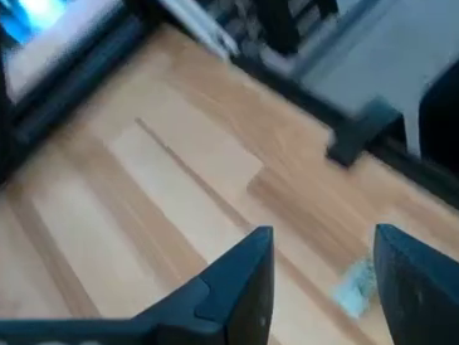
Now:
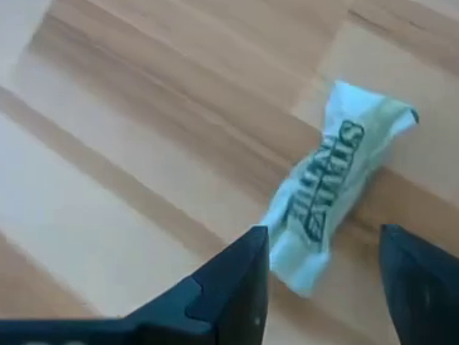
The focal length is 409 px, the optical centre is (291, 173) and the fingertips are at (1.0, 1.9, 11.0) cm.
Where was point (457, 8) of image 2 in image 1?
[442, 209]
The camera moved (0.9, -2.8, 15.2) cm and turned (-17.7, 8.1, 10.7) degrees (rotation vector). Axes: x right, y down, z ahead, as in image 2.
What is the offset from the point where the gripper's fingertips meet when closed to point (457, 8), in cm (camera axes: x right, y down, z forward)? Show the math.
In image 1: (442, 209)
Lens distortion: small
Without the rotation = (442, 209) rotated by (17.7, -8.1, -10.7) degrees = (375, 59)
Parallax in x = 375 - 457 = -82 px
Pixels from centre = 375 - 291 = 84 px
Depth = (focal length * move right - pixels from centre * move ahead) / parallax = (409 * 0.9 - 84 * 15.2) / (-82) = (368.1 - 1276.8) / (-82) = -908.7 / (-82) = 11.1 cm
Right of the camera = (x - centre x) * depth / focal length = (457 - 291) * 11.1 / 409 = 4.5 cm
Down from the camera = (y - centre y) * depth / focal length = (8 - 173) * 11.1 / 409 = -4.5 cm
Offset = (right, down, depth) - fingertips = (4.5, -4.5, 11.1) - (1.0, 1.9, 11.0) = (3.5, -6.4, 0.1) cm
If I closed now, would that point be between the fingertips? no
